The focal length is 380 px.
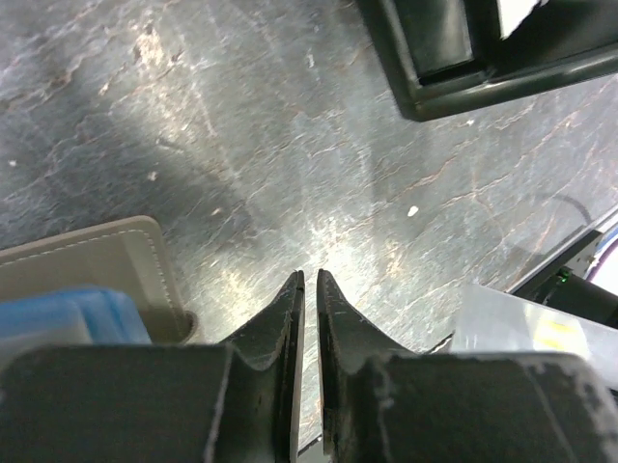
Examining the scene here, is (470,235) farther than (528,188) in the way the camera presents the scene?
No

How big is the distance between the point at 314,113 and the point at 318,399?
7.06 inches

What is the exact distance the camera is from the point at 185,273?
0.14m

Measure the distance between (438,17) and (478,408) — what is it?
0.343 ft

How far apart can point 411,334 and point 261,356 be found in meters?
0.22

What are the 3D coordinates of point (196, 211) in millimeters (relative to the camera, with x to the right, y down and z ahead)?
(-41, -7, 130)

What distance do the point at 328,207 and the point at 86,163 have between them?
0.309 ft

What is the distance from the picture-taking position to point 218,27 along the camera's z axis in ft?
0.35

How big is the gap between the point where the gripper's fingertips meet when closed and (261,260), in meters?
0.02

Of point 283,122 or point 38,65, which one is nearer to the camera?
point 38,65

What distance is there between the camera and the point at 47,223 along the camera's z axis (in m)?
0.10

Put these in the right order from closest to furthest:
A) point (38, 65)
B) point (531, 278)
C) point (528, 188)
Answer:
point (38, 65), point (528, 188), point (531, 278)

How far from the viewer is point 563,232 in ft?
1.23

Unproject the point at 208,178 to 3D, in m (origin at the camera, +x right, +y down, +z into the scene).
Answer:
(-0.036, -0.018, 0.127)

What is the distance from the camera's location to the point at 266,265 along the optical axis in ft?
0.53

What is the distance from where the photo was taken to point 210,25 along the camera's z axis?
107mm

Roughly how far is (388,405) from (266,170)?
11.7 centimetres

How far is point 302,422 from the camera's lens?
24.0cm

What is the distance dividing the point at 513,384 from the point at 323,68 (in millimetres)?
126

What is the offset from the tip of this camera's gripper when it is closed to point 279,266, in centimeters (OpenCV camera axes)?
(-1.3, -0.5, 1.6)

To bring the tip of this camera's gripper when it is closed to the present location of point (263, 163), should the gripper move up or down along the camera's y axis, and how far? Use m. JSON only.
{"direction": "up", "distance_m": 0.045}

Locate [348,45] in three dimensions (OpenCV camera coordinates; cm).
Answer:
(1.2, -6.8, 13.6)

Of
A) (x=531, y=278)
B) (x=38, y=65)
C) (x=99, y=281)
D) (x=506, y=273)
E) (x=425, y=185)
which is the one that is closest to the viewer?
(x=38, y=65)

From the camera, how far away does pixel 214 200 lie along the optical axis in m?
0.13

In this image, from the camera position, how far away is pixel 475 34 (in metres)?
0.10

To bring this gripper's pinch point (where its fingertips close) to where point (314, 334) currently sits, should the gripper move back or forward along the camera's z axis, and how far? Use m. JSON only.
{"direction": "forward", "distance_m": 0.054}

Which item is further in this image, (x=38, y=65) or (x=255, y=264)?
(x=255, y=264)
